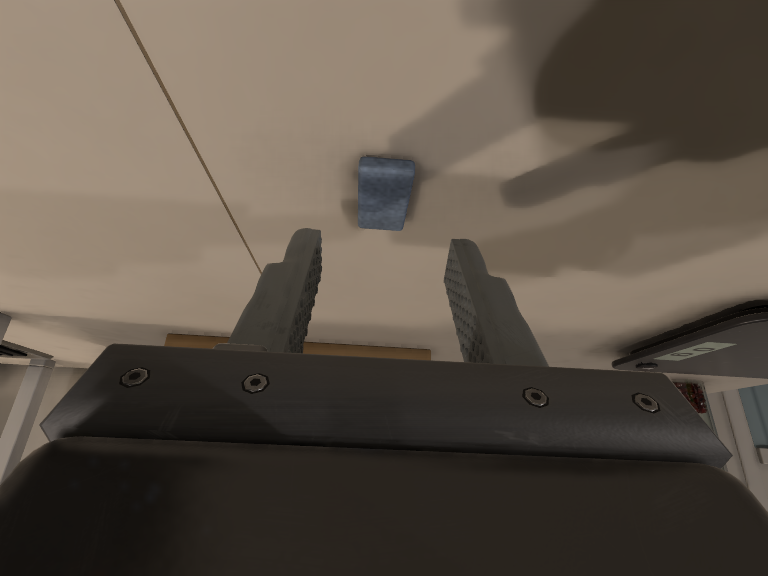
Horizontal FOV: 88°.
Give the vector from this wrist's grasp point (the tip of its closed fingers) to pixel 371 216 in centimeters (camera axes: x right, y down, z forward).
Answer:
(-0.6, -1.9, 1.8)

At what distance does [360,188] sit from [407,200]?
0.021 m

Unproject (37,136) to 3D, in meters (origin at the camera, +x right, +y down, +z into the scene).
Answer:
(-0.133, -0.058, 0.152)

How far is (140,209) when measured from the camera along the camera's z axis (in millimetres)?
197

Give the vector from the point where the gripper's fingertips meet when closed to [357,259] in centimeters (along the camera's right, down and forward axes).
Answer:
(-1.6, -0.4, 7.5)

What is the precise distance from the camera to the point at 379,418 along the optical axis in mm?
66

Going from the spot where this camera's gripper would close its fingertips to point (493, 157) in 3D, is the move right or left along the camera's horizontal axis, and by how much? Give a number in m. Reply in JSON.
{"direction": "right", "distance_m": 0.041}

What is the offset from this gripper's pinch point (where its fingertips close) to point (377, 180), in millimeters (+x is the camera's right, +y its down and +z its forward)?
(-3, -29, -7)

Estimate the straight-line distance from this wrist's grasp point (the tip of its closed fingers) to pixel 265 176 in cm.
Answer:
6.1

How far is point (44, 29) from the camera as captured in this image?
0.112 metres

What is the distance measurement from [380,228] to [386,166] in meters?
0.042

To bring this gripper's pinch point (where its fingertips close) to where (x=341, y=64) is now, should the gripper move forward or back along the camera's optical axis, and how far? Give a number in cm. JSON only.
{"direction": "back", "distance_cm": 4.5}

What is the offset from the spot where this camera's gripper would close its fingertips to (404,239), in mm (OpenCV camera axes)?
(11, -13, 50)

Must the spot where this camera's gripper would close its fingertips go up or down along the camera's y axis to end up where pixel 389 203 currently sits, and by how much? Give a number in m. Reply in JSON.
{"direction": "up", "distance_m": 0.023}

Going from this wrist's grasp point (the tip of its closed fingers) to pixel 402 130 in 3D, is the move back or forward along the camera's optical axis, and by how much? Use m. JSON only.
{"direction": "back", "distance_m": 0.022}

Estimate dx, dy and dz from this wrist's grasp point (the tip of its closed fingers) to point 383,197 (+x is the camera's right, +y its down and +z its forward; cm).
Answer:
(0.0, -2.5, 0.4)

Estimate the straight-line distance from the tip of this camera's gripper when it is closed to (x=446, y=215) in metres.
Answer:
0.045

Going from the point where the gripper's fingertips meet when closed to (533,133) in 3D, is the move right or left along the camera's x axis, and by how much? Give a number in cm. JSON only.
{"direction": "right", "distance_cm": 5.2}

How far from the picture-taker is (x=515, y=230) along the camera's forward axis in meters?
0.200

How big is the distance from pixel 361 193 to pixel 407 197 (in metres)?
0.019
